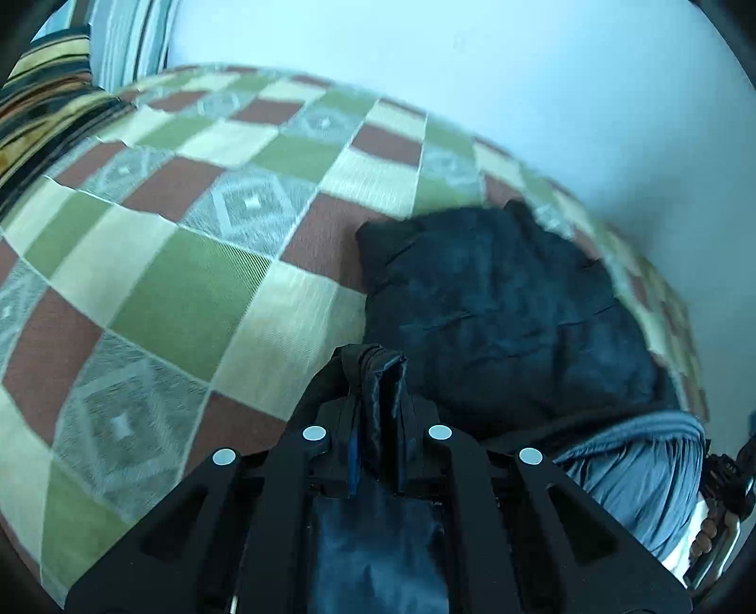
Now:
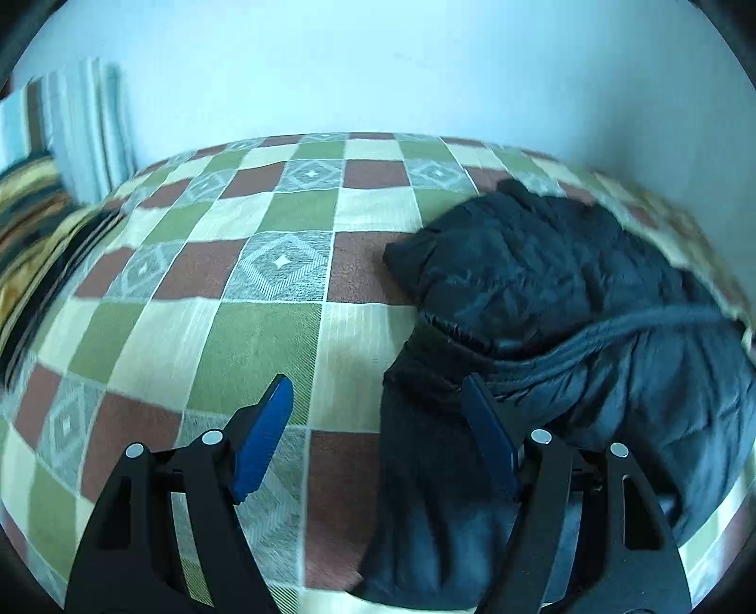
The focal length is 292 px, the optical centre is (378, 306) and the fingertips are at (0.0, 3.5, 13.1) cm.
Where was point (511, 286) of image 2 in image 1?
[474, 319]
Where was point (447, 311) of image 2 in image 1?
[394, 318]
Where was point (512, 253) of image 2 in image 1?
[493, 283]
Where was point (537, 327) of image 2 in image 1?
[485, 374]
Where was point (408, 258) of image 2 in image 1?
[381, 244]
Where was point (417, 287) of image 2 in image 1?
[376, 278]
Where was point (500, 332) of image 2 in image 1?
[444, 363]
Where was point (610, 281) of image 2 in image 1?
[583, 352]
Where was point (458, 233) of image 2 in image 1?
[443, 238]
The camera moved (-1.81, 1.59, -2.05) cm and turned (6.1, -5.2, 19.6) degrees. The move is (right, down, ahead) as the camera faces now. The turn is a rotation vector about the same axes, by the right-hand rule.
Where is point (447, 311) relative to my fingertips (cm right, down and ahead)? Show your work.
Same point in image 1: (394, 318)
Lens distortion: small
With the camera's turn undone = (394, 318) rotated by (-6.1, 5.2, -19.6) degrees = (429, 338)
Parallax in y = 338 − 311 = 27 px
Pixels from centre = 338 − 306 = 32 px
Depth = (focal length × move down − pixels from centre × move ahead) ÷ parallax = (292 × 1.59 − 32 × (-2.05)) ÷ 27 = (464.28 − (-65.6)) ÷ 27 = 529.88 ÷ 27 = 19.6 cm
Right of the camera ≈ 4.8 cm
Down from the camera ≈ 0.4 cm
From the fingertips = (right, down, depth) − fingertips = (4.8, 0.4, 19.6) − (0.0, 3.5, 13.1) = (4.8, -3.1, 6.5) cm
If I closed now, would that point be between the fingertips? no
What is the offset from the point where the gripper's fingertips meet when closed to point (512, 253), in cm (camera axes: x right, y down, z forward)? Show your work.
Same point in image 1: (493, 283)
Lens distortion: too large to triangulate
Depth ≈ 24.1 cm
Right of the camera ≈ 12.2 cm
Down from the camera ≈ -4.8 cm
From the fingertips = (right, down, depth) − fingertips = (12.2, -4.8, 24.1) − (0.0, 3.5, 13.1) = (12.2, -8.3, 11.0) cm
If I closed now, would that point be between the fingertips? no
